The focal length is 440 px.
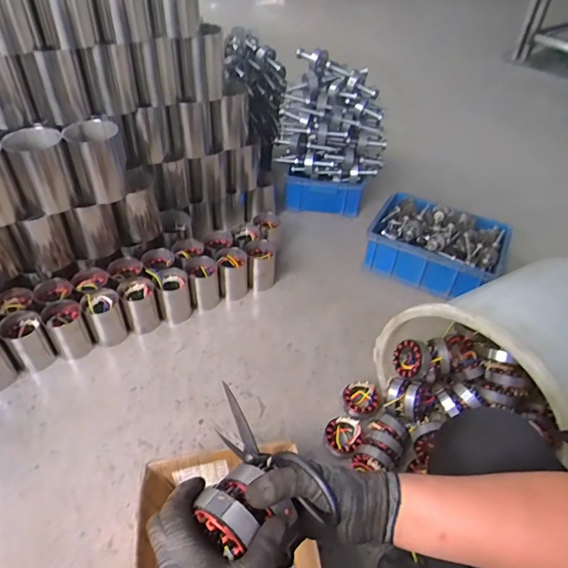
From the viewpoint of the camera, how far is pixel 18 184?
96.7 centimetres

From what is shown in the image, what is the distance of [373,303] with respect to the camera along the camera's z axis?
4.005 feet

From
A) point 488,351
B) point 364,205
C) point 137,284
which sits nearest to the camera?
point 488,351

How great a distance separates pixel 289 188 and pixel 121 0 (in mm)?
726

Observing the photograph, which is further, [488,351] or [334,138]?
[334,138]

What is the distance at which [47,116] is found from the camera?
101.0 cm

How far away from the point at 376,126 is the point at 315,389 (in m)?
0.852

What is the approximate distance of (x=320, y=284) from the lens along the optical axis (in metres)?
1.288

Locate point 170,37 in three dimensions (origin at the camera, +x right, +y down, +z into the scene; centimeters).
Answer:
(-26.9, -58.4, 103.8)

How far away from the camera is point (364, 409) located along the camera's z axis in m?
0.984

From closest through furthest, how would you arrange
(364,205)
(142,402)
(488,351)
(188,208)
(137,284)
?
1. (488,351)
2. (142,402)
3. (137,284)
4. (188,208)
5. (364,205)

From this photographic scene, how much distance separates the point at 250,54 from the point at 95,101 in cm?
58.5

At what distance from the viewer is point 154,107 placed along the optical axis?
113.3 cm

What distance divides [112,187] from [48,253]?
0.750ft

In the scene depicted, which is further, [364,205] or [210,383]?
[364,205]

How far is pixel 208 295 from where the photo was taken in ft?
4.020

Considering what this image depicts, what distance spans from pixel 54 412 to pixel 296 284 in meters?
0.693

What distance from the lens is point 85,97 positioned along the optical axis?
102.3 centimetres

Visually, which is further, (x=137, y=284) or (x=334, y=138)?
(x=334, y=138)

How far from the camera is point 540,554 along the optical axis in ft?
1.209

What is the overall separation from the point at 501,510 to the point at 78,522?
77.4cm

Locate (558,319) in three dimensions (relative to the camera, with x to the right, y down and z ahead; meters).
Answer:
(0.575, 0.074, 0.915)

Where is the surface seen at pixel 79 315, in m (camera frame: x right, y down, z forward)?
(-0.494, 0.077, 1.055)
